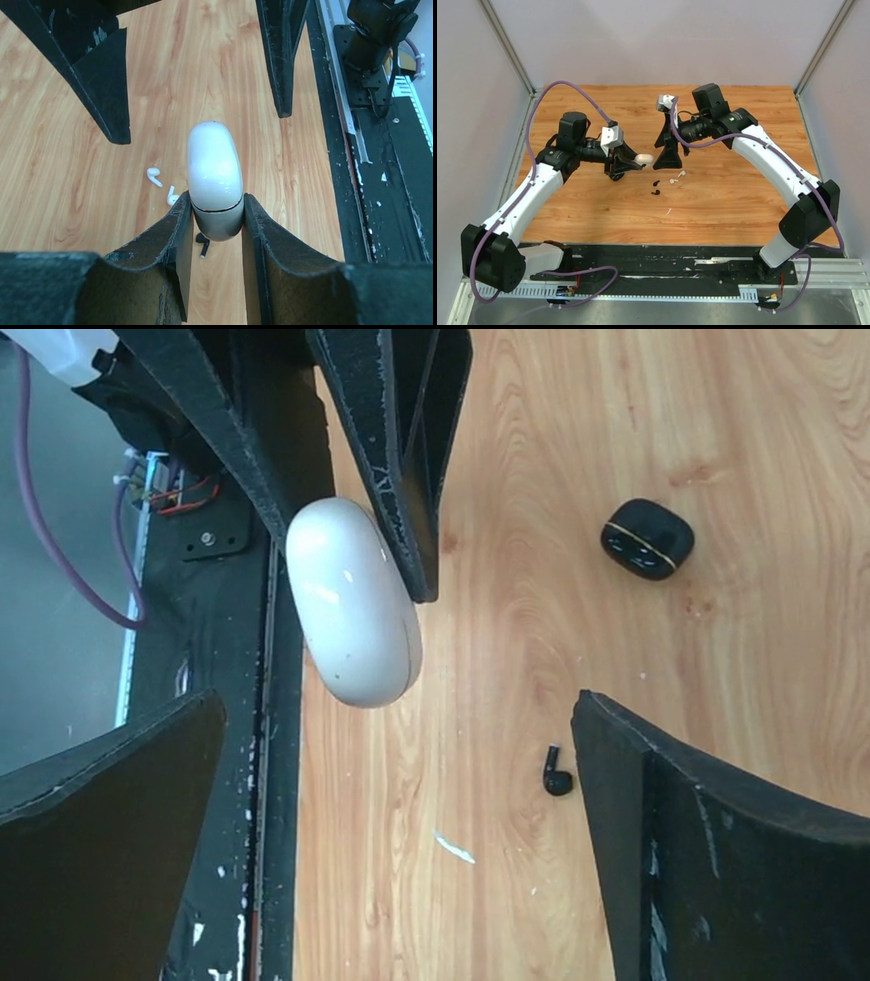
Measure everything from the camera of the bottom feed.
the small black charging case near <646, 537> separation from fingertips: 0.29 m.
